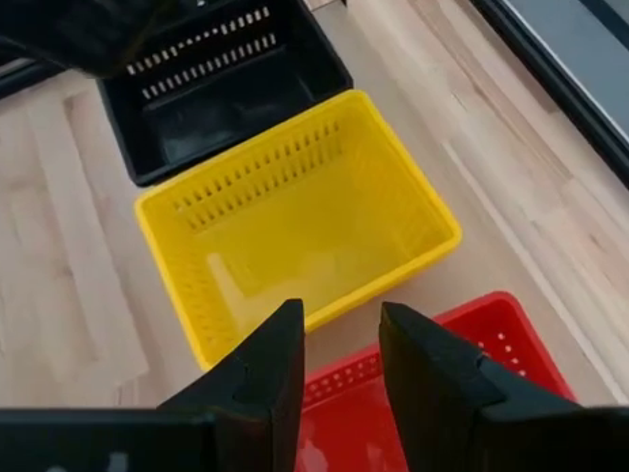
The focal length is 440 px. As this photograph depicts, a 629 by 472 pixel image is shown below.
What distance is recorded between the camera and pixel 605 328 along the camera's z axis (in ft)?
1.385

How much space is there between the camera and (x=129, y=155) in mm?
281

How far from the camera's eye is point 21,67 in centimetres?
56.2

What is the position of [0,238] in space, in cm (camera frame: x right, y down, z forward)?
(-36.2, 0.3, 49.8)

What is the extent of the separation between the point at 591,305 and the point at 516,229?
9.9 cm

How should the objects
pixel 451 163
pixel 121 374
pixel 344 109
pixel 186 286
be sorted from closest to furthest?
pixel 186 286
pixel 344 109
pixel 451 163
pixel 121 374

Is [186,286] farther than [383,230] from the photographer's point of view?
No

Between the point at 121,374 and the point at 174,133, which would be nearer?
the point at 174,133

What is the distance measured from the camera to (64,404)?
43.0cm

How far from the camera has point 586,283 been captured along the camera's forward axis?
1.436 ft

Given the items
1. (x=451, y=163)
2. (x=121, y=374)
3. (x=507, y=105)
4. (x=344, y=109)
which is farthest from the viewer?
(x=507, y=105)

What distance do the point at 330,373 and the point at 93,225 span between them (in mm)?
382

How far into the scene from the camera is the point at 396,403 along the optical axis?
9.3cm

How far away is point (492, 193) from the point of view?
0.476 metres

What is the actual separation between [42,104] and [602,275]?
2.227ft

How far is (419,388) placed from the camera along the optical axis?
0.265ft

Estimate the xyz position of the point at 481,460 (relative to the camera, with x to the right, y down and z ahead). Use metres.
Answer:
(0.023, 0.030, 0.060)

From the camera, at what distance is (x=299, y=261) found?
29.6 cm

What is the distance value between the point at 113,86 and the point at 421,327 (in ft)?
1.017

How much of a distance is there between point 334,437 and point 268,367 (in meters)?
0.222

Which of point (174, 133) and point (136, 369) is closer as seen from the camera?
point (174, 133)

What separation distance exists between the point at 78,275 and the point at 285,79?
1.030 ft

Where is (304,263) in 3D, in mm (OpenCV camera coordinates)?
(-7, 18, 295)
